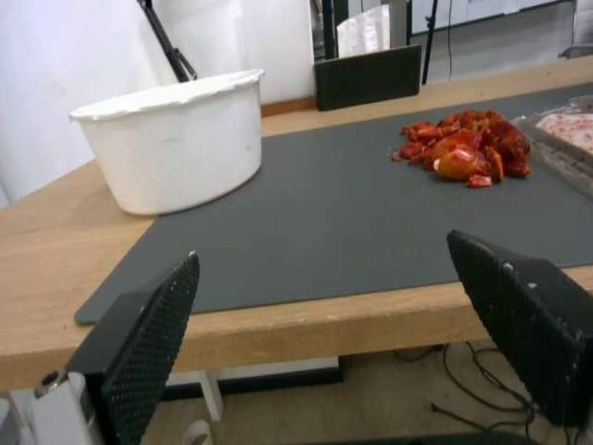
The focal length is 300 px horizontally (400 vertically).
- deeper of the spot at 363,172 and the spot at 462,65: spot at 462,65
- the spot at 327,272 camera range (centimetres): 23.2
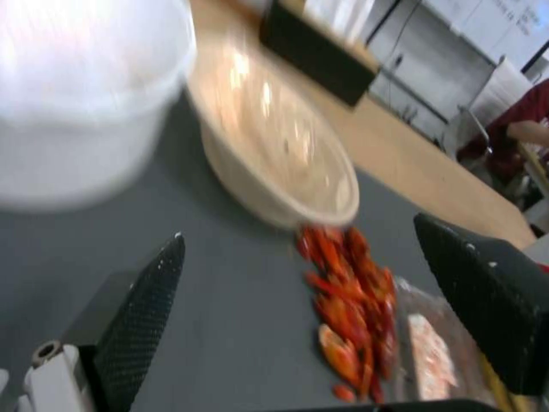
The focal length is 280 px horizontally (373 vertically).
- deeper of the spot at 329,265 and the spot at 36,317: spot at 329,265
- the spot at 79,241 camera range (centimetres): 22.8
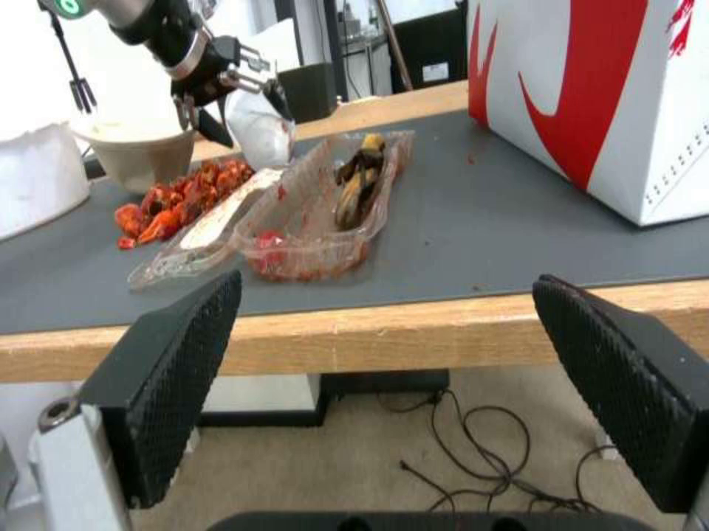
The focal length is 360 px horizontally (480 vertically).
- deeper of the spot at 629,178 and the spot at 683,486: spot at 629,178
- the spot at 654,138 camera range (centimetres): 18.8
